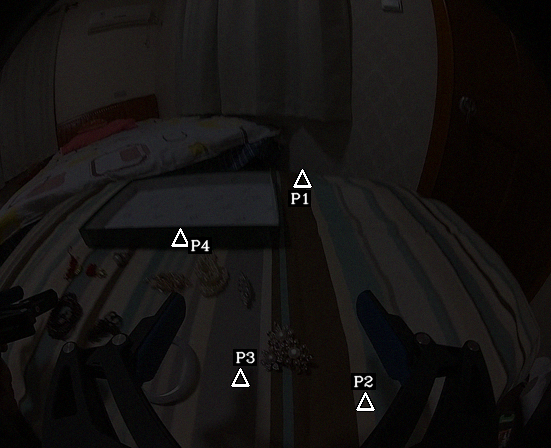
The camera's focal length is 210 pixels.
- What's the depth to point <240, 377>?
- 143mm
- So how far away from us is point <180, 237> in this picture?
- 261mm
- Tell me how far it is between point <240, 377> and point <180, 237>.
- 188mm
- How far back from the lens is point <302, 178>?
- 488mm
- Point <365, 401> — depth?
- 118mm
